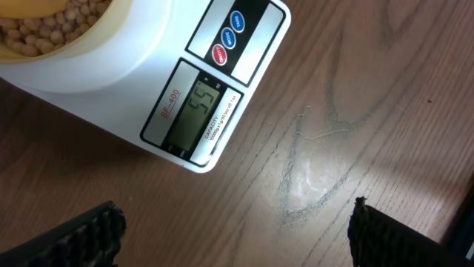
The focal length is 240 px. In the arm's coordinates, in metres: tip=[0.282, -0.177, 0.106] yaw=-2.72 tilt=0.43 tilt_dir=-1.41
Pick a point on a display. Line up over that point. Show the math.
Display: pixel (201, 102)
Going straight down, the gripper lands at: (222, 167)
Gap right in the image ≈ -0.017 m
Gap up in the image ≈ 0.053 m
Image right, in the arm's axes = (cos(yaw), sin(yaw)) = (cos(-2.72), sin(-2.72)) = (-0.912, -0.409)
Image up, in the arm's axes = (-sin(yaw), cos(yaw)) = (0.409, -0.912)
Move = gap right × image right + gap up × image up = -0.017 × (-0.912, -0.409) + 0.053 × (0.409, -0.912) = (0.037, -0.041) m
New position = tip + move = (0.282, -0.177) + (0.037, -0.041) = (0.319, -0.218) m
Length of the move = √(0.037² + (-0.041)²) = 0.055 m
Lined up already (within 0.02 m)? 0.055 ≥ 0.02, so no
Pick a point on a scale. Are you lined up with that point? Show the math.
Scale: pixel (172, 107)
Going straight down, the gripper lands at: (222, 167)
Gap right in the image ≈ -0.038 m
Gap up in the image ≈ 0.049 m
Image right, in the arm's axes = (cos(yaw), sin(yaw)) = (cos(-2.72), sin(-2.72)) = (-0.912, -0.409)
Image up, in the arm's axes = (-sin(yaw), cos(yaw)) = (0.409, -0.912)
Move = gap right × image right + gap up × image up = -0.038 × (-0.912, -0.409) + 0.049 × (0.409, -0.912) = (0.055, -0.029) m
New position = tip + move = (0.282, -0.177) + (0.055, -0.029) = (0.337, -0.206) m
Length of the move = √(0.055² + (-0.029)²) = 0.062 m
Lined up (within 0.02 m)? 0.062 ≥ 0.02, so no
